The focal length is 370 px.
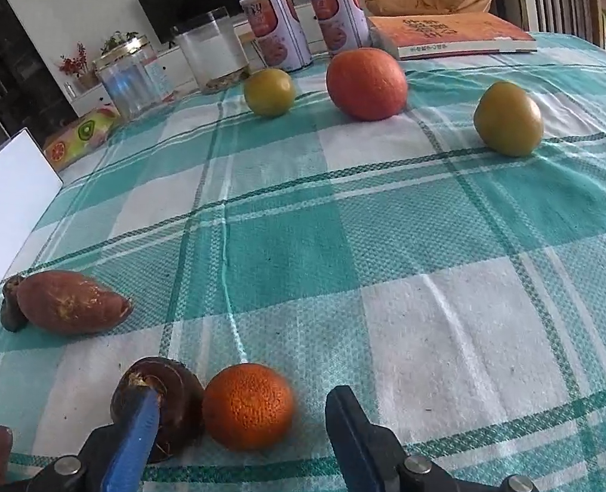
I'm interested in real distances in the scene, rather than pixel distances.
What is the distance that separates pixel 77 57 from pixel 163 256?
3.185 m

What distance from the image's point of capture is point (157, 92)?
1.526ft

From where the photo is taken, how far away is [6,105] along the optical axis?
7.749 feet

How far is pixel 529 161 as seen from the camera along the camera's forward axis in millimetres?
206

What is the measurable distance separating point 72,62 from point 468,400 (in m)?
3.363

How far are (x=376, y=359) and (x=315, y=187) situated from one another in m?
0.127

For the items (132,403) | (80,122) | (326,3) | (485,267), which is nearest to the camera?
(132,403)

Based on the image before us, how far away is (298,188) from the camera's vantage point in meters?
0.236

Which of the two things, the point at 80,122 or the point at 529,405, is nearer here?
the point at 529,405

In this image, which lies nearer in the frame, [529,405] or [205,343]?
[529,405]

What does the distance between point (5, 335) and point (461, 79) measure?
1.538ft

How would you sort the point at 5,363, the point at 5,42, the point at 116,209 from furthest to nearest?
the point at 5,42 > the point at 116,209 > the point at 5,363

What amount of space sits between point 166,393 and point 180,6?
2.954m

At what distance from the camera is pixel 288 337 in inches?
6.07

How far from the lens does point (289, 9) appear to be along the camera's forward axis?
407mm

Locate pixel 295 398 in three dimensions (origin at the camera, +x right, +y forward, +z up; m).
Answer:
(-0.002, 0.131, -0.057)

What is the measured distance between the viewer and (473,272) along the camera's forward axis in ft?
0.513

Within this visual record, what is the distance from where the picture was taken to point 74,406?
0.148 metres

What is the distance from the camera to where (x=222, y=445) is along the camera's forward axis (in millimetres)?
112

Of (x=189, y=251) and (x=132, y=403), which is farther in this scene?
(x=189, y=251)

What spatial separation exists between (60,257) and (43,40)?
10.269ft

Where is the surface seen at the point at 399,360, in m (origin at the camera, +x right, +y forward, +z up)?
(0.038, 0.134, -0.043)

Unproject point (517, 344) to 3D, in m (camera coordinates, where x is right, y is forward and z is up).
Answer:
(0.088, 0.126, -0.035)
